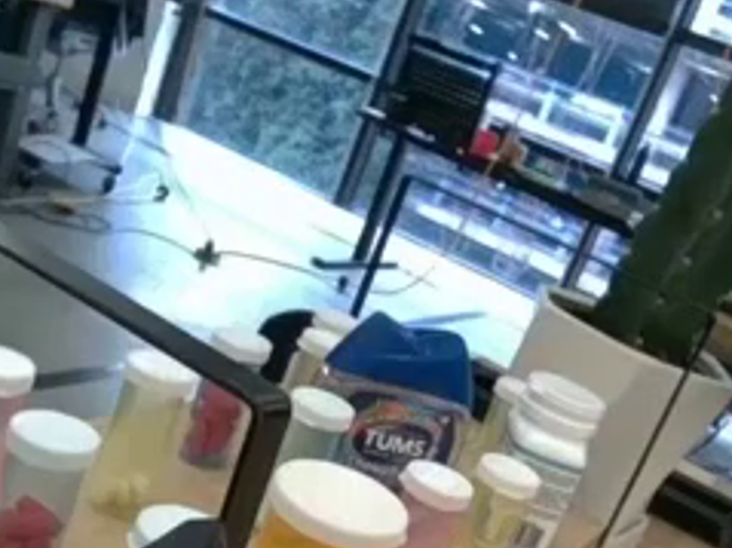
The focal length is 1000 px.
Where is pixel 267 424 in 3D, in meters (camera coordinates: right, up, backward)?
(-0.017, -0.027, -0.174)

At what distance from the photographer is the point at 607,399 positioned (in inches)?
22.24

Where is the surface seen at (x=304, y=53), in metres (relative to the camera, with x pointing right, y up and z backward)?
(-0.307, 1.094, -5.162)

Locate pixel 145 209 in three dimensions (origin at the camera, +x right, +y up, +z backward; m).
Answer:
(-1.006, 0.283, -4.615)

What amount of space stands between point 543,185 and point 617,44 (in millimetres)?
813

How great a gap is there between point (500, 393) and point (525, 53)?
449.1 centimetres

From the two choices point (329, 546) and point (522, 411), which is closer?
point (329, 546)

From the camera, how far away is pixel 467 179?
459.2 cm

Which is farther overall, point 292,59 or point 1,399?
point 292,59

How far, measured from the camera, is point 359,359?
42.8cm

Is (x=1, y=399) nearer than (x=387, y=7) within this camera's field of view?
Yes

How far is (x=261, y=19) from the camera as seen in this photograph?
522.2 cm

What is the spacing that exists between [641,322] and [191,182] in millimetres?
4784

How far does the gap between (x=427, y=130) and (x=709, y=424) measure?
160.09 inches

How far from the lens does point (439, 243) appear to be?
4.67 metres

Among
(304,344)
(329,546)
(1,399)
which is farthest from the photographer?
(304,344)

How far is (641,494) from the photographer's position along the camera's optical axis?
1.940ft

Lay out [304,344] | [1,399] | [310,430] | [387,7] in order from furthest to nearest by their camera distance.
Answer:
1. [387,7]
2. [304,344]
3. [310,430]
4. [1,399]

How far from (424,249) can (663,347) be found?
4.10 meters

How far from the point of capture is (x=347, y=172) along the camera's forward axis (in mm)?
5096

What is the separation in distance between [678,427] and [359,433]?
240 mm

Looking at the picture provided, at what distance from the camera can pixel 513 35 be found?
4.83m

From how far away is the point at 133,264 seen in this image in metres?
3.83
